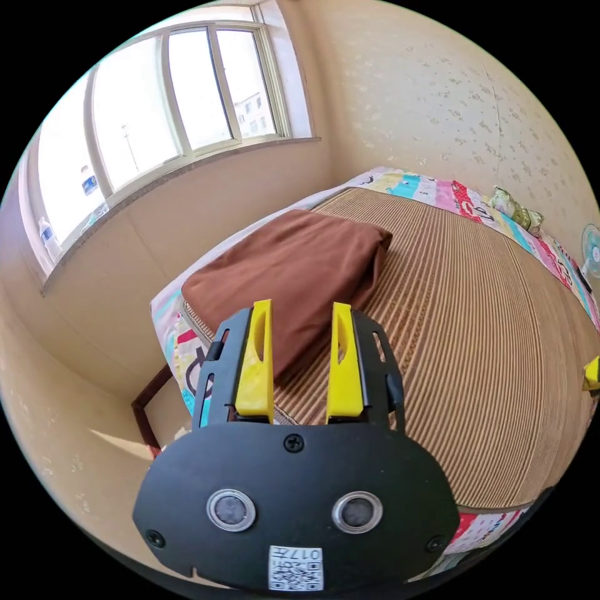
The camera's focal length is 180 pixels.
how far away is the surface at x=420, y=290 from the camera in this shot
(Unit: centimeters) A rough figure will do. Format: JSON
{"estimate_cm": 29}
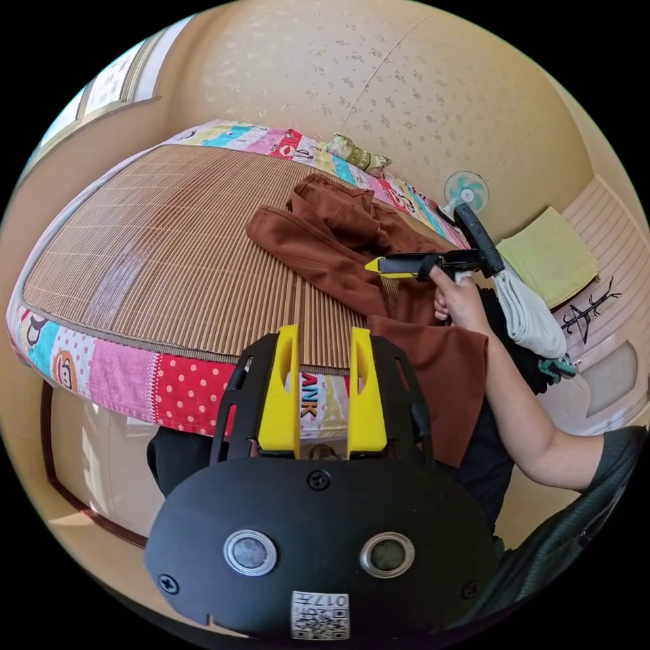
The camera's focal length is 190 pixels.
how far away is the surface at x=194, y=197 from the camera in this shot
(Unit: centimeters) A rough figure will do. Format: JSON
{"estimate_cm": 34}
